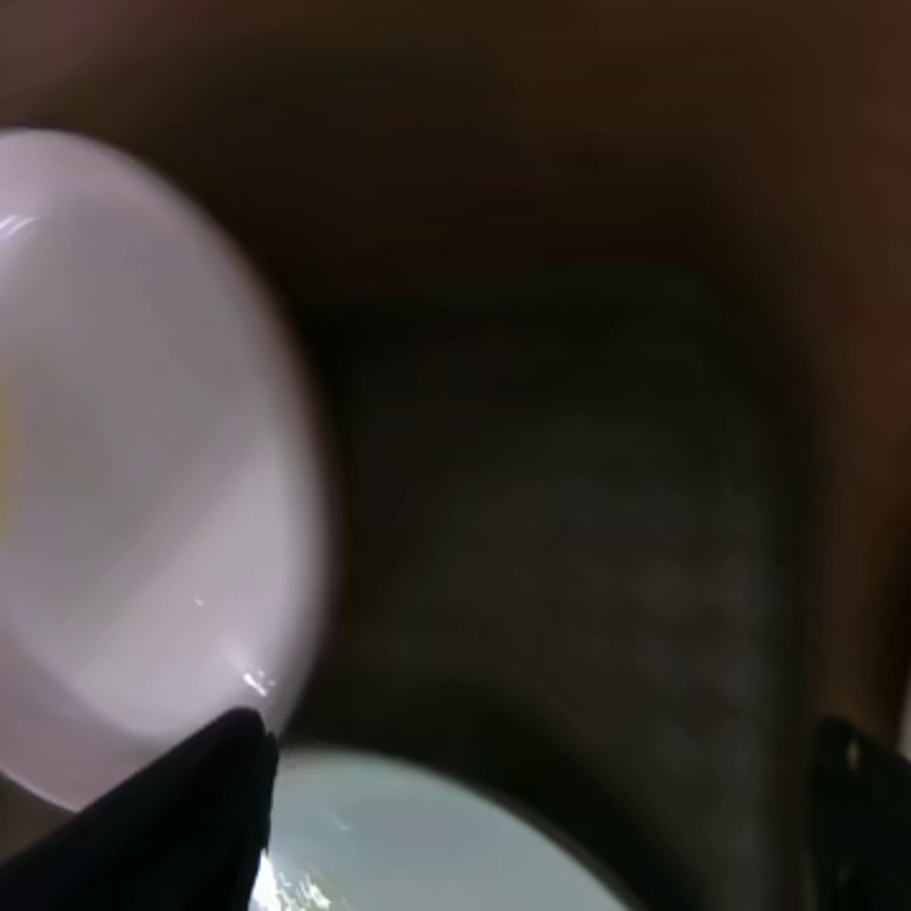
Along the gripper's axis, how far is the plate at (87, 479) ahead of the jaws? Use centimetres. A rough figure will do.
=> ~16 centimetres
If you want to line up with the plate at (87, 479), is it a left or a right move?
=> Left
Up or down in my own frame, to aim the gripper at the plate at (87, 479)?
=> Down
